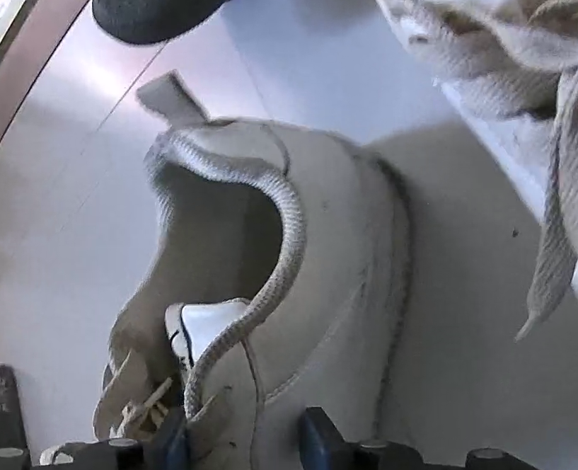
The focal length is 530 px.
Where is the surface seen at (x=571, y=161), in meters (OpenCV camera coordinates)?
(0.058, -0.017, 0.097)

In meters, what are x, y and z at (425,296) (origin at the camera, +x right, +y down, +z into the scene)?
(0.060, 0.026, 0.223)

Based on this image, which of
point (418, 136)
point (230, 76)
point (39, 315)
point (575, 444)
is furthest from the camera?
point (39, 315)

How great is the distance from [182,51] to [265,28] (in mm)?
106

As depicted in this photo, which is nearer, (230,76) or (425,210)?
(425,210)

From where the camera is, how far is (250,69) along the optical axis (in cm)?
35.9

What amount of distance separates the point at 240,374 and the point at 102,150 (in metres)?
0.416

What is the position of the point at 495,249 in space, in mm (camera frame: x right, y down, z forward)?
(86, 4, 207)

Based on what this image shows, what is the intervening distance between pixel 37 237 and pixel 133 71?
225 mm

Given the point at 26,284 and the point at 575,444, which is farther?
the point at 26,284

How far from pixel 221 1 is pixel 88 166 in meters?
0.282

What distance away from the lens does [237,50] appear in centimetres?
37.7

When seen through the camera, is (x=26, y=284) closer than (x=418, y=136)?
No

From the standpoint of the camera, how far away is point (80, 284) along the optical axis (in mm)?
449

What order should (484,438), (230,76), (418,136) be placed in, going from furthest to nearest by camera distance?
(230,76)
(418,136)
(484,438)

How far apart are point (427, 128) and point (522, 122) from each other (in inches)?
5.41

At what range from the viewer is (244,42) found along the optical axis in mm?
375

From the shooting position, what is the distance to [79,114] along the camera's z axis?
0.564 m

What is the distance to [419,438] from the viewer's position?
204 mm

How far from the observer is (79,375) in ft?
1.351

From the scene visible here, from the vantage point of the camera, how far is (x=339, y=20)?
1.022 feet

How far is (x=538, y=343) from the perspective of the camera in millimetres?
183
